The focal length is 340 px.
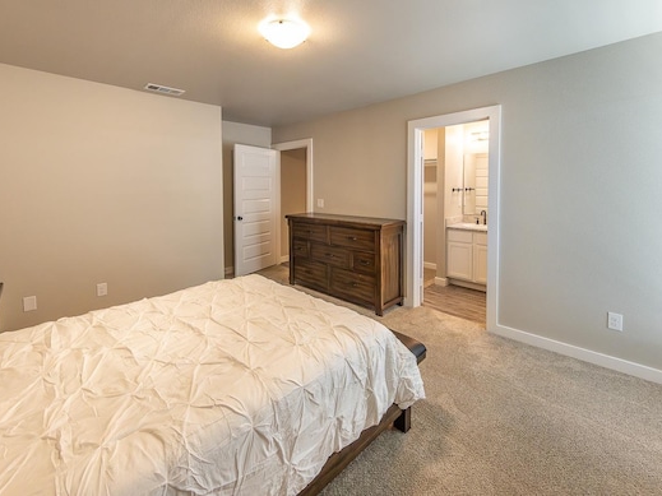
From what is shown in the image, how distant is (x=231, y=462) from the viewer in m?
1.10

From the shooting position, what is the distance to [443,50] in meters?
2.57

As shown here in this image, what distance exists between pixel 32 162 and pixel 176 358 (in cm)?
270

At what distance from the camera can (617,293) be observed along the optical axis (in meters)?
2.62

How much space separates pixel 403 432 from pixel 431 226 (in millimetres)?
4342

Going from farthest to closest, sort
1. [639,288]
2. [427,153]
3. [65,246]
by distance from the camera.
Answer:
1. [427,153]
2. [65,246]
3. [639,288]

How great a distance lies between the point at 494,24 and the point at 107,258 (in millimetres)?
3849

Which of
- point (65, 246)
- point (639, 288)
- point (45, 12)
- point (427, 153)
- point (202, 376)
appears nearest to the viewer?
point (202, 376)

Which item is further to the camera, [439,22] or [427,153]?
[427,153]

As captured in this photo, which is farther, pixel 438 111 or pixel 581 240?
pixel 438 111

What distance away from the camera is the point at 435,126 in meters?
3.54

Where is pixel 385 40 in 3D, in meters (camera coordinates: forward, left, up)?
(2.38, -0.38, 1.44)

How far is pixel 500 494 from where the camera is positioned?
1561mm

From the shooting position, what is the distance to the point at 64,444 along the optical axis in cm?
99

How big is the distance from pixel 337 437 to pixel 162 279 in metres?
3.11

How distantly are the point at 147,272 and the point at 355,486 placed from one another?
3140 mm

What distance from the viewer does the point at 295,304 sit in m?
2.15

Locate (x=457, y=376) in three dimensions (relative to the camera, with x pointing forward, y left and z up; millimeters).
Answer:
(2528, -921, -943)

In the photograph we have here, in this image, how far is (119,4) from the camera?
192cm

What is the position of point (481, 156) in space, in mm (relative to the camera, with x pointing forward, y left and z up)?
(4998, -2167, 1326)

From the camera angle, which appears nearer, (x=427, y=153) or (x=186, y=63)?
(x=186, y=63)

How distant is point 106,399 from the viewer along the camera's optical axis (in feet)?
3.95

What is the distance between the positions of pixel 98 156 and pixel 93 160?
0.06 meters
